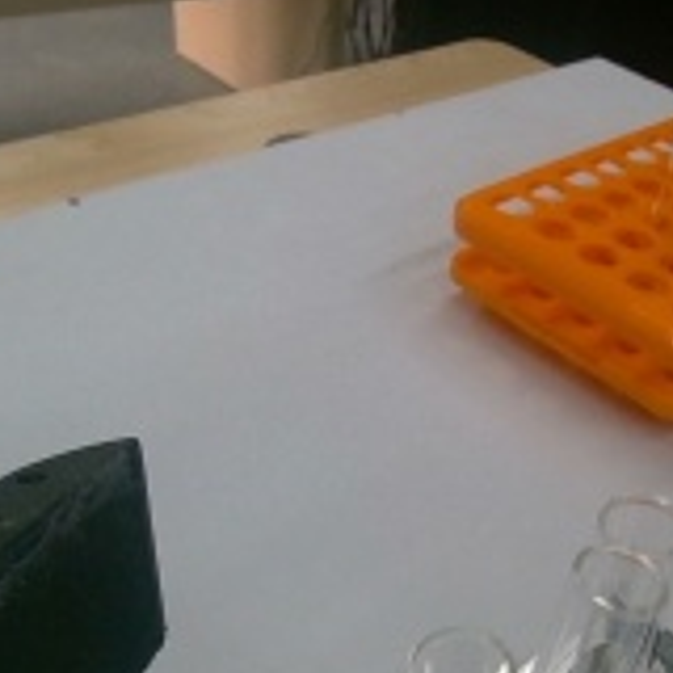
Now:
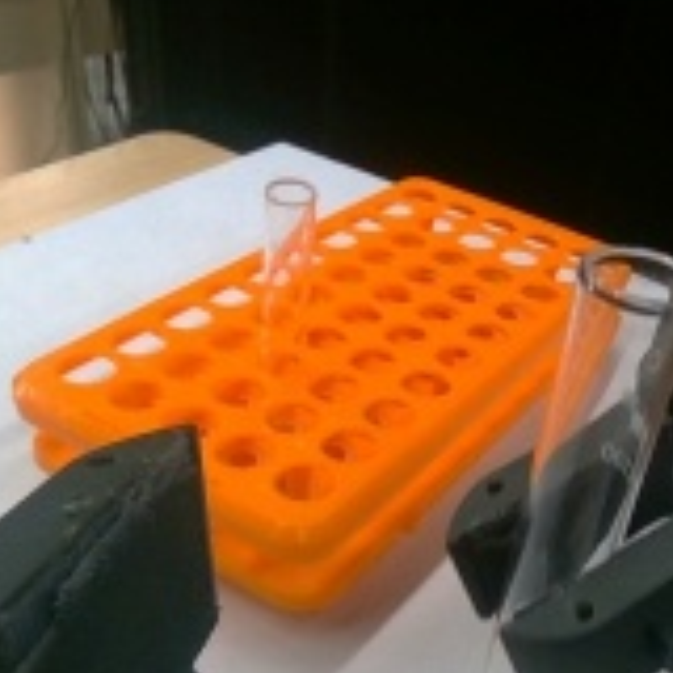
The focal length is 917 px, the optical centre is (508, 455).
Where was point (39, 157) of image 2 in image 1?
[303, 66]
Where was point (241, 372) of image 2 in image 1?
[634, 224]
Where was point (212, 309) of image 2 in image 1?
[600, 173]
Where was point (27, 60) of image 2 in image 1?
out of view
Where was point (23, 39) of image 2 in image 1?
out of view
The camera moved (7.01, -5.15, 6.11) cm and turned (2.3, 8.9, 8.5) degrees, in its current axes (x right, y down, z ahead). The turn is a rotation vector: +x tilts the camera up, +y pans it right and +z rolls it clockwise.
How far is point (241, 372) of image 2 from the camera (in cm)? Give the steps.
Same point in image 1: (634, 224)
Lens distortion: small
Without the rotation = (634, 224) rotated by (-2.3, -8.9, -8.5) degrees = (459, 259)
Disparity in x = 459 - 241 = 218 px
Pixels from centre = 459 - 508 = -49 px
Depth = (focal length * move right - pixels from centre * move ahead) / disparity = (917 * 7.01 - (-49) * 6.11) / 218 = (6428.17 - (-299.39)) / 218 = 6727.56 / 218 = 30.9 cm
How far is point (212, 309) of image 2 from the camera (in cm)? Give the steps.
Same point in image 1: (600, 173)
Lens distortion: small
Without the rotation = (600, 173) rotated by (-2.3, -8.9, -8.5) degrees = (418, 213)
Disparity in x = 418 - 212 = 206 px
Pixels from centre = 418 - 508 = -90 px
Depth = (focal length * move right - pixels from centre * move ahead) / disparity = (917 * 7.01 - (-90) * 6.11) / 206 = (6428.17 - (-549.9)) / 206 = 6978.07 / 206 = 33.9 cm
